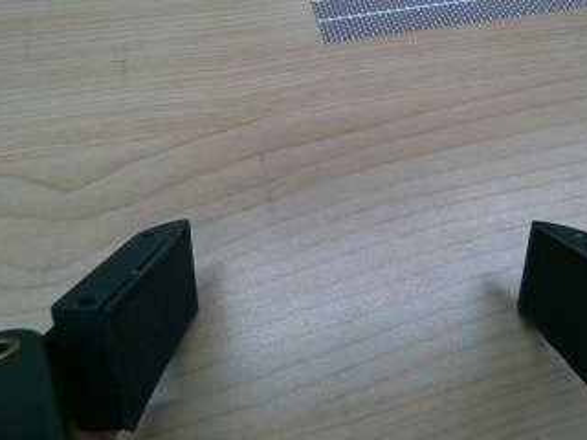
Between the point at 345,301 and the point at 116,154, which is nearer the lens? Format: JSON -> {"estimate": "point at 345,301"}
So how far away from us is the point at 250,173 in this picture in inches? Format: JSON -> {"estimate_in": 4.7}
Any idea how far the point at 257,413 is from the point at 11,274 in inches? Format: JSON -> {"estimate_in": 3.0}
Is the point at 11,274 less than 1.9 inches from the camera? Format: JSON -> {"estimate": false}
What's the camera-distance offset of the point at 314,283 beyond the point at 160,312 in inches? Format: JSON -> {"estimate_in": 1.1}
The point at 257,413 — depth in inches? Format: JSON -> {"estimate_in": 3.5}
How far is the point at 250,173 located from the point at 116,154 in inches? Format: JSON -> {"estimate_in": 1.7}
